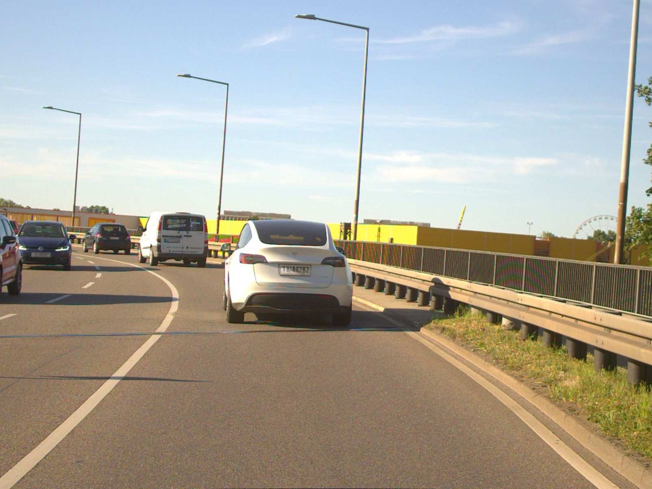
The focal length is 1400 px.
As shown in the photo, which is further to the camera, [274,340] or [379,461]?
[274,340]

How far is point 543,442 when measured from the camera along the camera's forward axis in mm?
10126

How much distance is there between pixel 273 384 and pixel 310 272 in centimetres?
671

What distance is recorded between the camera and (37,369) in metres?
14.4

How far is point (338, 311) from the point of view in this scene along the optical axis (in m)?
20.5

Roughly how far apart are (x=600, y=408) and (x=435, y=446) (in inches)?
60.4

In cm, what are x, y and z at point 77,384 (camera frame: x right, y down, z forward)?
(-235, 132, 1318)

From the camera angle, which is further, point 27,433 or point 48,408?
point 48,408

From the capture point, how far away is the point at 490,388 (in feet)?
44.7

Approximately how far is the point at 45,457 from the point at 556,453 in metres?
3.46

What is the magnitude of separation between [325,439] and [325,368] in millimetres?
5001

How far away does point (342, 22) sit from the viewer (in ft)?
160

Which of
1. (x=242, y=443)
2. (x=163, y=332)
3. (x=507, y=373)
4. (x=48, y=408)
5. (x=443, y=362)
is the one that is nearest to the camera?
(x=242, y=443)

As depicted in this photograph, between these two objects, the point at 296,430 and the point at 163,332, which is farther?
the point at 163,332

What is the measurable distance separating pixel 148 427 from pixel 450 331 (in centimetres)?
967

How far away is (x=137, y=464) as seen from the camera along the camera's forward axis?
8.91m

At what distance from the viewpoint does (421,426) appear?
10852 millimetres

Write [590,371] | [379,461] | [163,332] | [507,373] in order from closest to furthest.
[379,461]
[590,371]
[507,373]
[163,332]

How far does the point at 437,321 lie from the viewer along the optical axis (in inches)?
849

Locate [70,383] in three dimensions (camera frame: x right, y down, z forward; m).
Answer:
(-2.44, 1.32, 13.31)

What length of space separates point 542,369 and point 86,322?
893 cm

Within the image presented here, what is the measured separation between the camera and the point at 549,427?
428 inches

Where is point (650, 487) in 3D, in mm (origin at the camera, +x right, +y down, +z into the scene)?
(1894, 1405, 8150)
